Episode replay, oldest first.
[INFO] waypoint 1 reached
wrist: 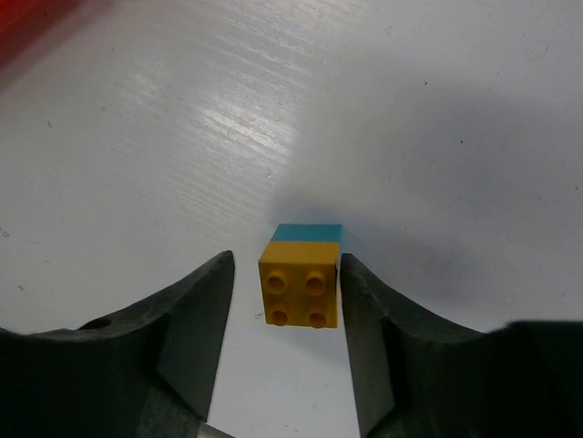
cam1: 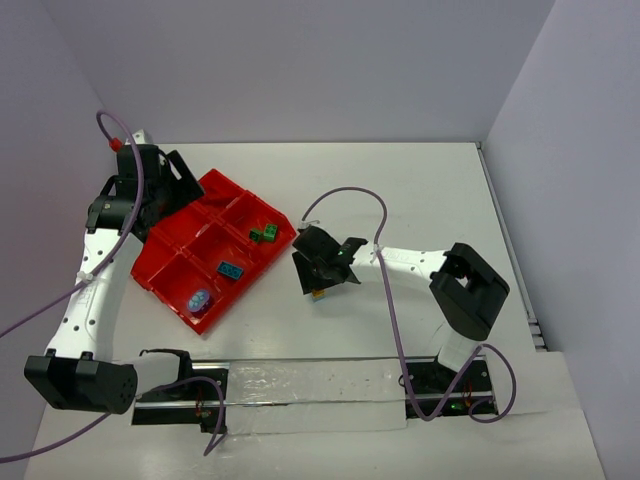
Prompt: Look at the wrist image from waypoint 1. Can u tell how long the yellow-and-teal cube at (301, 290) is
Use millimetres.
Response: 48 millimetres

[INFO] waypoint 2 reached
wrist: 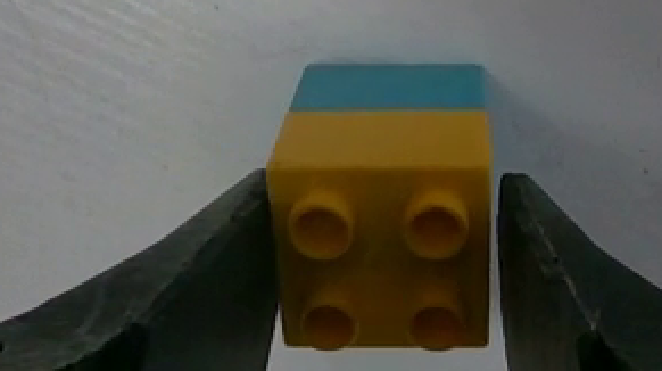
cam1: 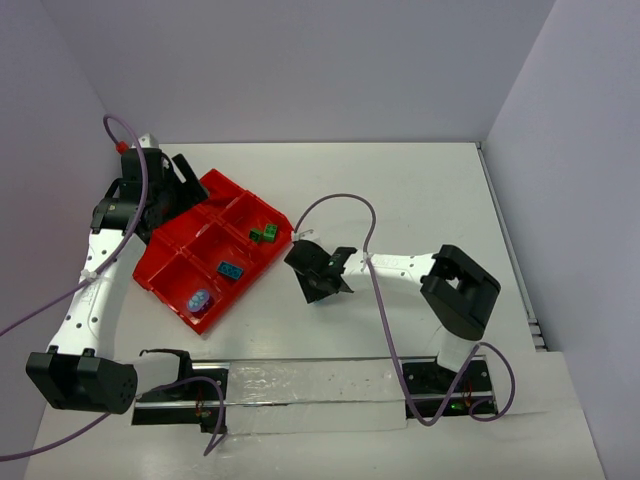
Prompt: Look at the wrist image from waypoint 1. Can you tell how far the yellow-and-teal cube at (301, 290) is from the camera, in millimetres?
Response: 144 millimetres

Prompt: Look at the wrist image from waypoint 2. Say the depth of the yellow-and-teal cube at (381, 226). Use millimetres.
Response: 131 millimetres

